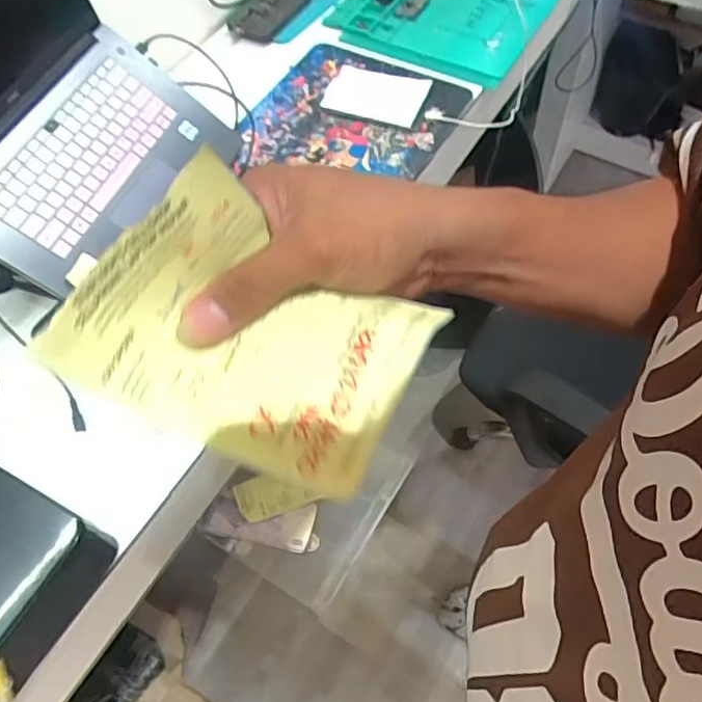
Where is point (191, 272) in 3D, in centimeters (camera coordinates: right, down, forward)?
(-6.8, -3.4, 26.0)

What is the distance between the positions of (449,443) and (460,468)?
68 millimetres

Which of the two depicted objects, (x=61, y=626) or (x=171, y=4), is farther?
(x=171, y=4)

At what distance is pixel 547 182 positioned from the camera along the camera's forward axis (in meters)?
1.792

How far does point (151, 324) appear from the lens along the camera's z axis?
0.253 metres

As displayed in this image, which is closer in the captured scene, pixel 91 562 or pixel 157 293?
pixel 157 293

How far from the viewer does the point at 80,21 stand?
35.62 inches

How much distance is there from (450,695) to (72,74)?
1250 millimetres

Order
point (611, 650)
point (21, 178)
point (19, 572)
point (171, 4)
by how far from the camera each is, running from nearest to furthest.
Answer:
point (611, 650)
point (19, 572)
point (21, 178)
point (171, 4)

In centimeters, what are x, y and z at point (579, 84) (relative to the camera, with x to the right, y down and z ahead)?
(54.6, -63.4, 140.6)

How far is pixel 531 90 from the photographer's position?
52.58 inches

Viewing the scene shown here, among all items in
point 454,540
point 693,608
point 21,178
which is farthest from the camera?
point 454,540

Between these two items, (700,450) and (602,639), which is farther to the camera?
(602,639)

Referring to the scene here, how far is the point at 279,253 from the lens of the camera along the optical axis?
24.8 centimetres

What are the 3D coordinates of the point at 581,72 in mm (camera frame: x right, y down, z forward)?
(542, -656, 1391)

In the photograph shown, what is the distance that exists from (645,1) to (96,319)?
1589mm

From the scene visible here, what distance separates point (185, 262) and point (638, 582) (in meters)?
0.217

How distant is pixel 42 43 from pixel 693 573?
112.0 cm

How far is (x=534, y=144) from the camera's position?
1.574 m

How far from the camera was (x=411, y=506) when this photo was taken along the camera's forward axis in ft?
4.529

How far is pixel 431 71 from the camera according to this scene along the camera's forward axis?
1002mm

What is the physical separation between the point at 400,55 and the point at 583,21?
47.0 cm

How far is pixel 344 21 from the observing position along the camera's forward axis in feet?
3.700
